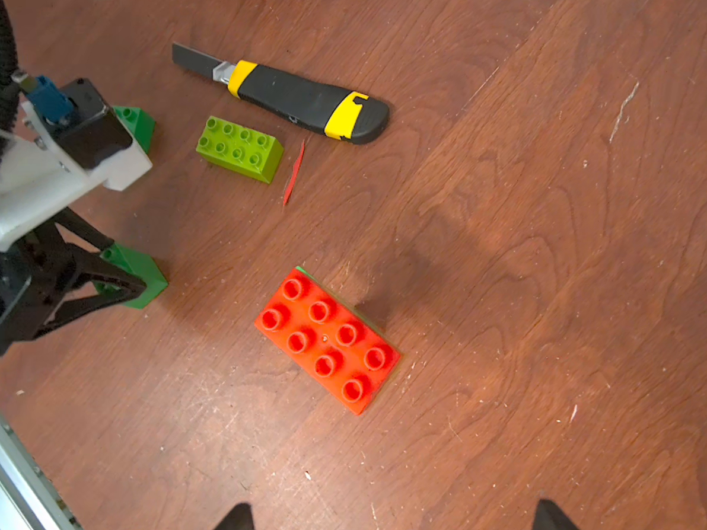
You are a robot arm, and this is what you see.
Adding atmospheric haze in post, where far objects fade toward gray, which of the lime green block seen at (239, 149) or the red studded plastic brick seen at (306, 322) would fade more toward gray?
the lime green block
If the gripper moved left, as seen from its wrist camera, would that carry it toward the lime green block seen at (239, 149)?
yes
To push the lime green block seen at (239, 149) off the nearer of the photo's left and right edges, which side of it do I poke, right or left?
right
